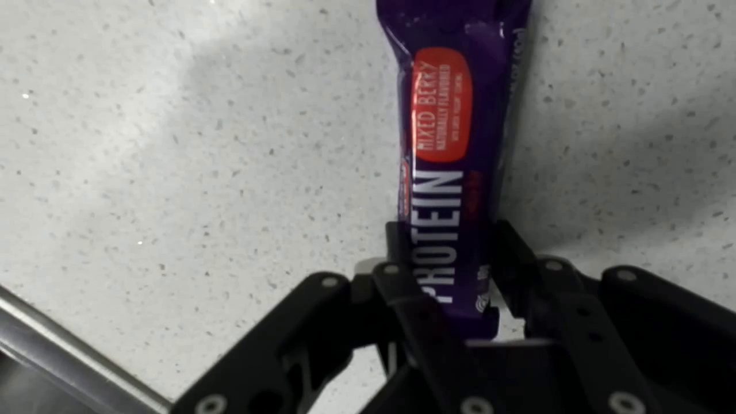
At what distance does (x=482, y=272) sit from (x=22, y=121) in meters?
0.194

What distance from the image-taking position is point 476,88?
13.2 cm

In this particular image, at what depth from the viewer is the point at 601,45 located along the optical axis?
139 millimetres

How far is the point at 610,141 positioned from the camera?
152 mm

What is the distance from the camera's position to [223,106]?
16.1cm

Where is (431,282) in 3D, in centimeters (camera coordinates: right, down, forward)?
(2.2, 3.0, 15.8)

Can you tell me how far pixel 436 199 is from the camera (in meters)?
0.146

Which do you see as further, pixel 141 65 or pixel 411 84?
pixel 141 65

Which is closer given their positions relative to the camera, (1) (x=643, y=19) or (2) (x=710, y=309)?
(2) (x=710, y=309)

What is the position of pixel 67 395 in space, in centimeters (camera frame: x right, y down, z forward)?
(-17.8, 11.3, 24.5)

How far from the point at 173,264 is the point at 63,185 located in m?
0.057

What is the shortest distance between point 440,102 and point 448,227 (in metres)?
0.044

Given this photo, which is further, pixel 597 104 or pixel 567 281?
pixel 597 104

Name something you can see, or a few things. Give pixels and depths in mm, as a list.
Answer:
- snack bar (443, 115): 135 mm

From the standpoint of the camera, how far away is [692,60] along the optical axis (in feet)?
0.454

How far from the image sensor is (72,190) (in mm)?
184

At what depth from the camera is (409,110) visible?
0.445ft

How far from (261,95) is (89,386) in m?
0.202
